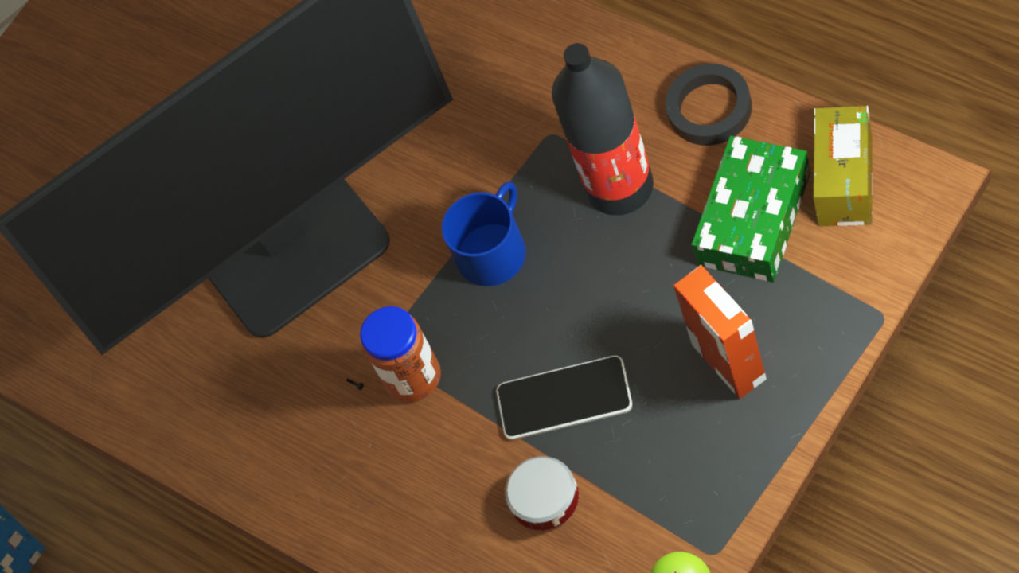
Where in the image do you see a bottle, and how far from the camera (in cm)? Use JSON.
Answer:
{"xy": [602, 133], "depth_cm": 283.2}

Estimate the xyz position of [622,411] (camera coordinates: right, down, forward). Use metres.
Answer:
(0.138, 0.151, 2.871)

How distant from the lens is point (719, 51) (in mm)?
3972

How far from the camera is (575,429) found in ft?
9.452

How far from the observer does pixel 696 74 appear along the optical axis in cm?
305.1

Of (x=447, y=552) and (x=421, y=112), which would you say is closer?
(x=447, y=552)

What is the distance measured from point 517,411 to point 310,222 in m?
0.404

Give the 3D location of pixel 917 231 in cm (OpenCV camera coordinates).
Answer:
(50.1, -6.8, 291.0)

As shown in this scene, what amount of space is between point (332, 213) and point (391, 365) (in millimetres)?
318

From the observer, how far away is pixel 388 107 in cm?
297.7

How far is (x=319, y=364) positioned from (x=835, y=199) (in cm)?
67.9

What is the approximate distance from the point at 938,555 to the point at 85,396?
1284mm

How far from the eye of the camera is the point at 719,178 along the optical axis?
2.935 meters

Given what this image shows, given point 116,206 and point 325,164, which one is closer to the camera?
point 116,206

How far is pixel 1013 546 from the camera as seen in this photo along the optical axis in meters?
3.474

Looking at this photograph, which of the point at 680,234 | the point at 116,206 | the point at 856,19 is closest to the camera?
the point at 116,206

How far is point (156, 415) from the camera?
3011 millimetres

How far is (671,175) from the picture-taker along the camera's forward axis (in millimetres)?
3018
